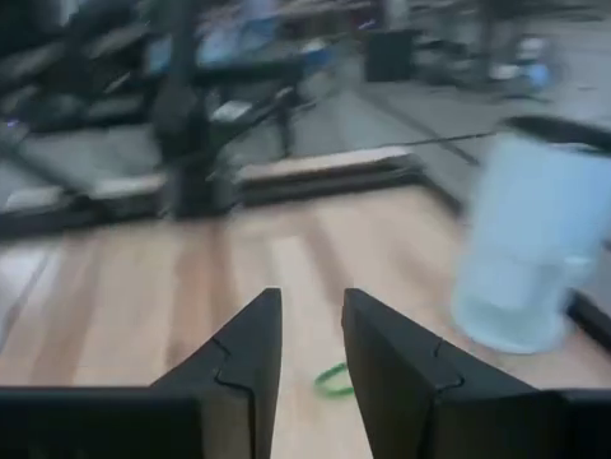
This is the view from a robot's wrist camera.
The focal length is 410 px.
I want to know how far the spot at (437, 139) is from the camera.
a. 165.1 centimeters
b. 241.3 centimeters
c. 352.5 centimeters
c. 352.5 centimeters

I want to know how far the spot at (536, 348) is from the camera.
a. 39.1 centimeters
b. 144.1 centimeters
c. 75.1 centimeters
a. 39.1 centimeters

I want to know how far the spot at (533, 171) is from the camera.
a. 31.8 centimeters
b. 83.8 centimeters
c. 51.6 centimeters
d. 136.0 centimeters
a. 31.8 centimeters

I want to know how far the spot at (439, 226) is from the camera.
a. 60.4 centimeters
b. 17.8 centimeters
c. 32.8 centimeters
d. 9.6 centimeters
a. 60.4 centimeters

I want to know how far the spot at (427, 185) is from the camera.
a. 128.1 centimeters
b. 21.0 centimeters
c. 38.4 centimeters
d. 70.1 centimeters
d. 70.1 centimeters

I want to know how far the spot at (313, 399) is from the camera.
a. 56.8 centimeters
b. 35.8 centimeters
b. 35.8 centimeters

